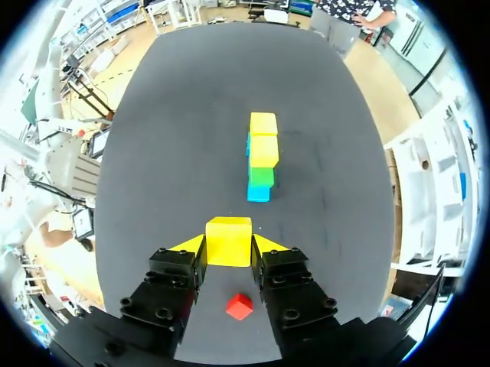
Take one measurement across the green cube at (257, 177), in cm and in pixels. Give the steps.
Actual size: about 3.0 cm
Edge pixels: (249, 177), (273, 177)
Size in the image = 273 - 249 = 24 px
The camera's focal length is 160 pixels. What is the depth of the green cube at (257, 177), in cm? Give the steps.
Distance = focal length * actual size / size in the image = 160 * 3.0 / 24 = 20.0 cm
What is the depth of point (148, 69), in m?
0.35
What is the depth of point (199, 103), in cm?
30.0
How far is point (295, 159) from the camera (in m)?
0.26
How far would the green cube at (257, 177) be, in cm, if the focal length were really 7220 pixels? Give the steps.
Distance = focal length * actual size / size in the image = 7220 * 3.0 / 24 = 902.5 cm
